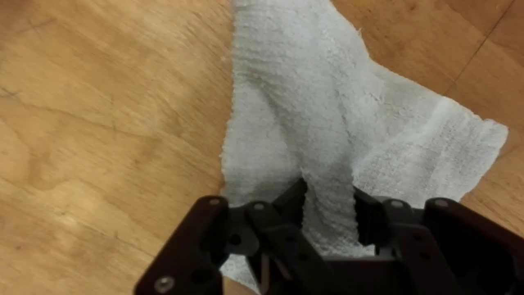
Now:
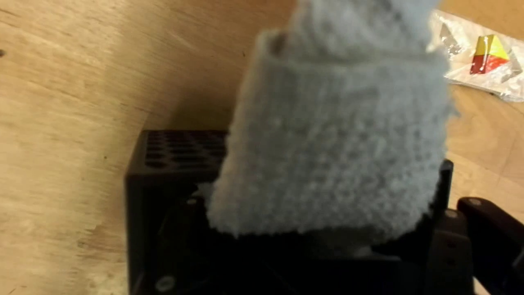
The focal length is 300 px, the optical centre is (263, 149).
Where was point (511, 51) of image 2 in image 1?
out of view
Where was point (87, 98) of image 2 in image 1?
out of view
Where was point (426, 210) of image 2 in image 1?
on the gripper
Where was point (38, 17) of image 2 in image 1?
out of view
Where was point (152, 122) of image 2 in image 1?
out of view
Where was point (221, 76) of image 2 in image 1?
out of view
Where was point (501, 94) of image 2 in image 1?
out of view
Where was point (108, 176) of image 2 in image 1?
out of view
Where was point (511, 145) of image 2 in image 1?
out of view
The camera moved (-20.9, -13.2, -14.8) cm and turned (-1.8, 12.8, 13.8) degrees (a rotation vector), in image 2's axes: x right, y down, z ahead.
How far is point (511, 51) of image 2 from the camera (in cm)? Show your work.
In image 1: out of view, so can't triangulate
Depth ≈ 30.0 cm
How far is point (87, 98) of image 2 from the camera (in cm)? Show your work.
In image 1: out of view, so can't triangulate
Depth ≈ 19.7 cm
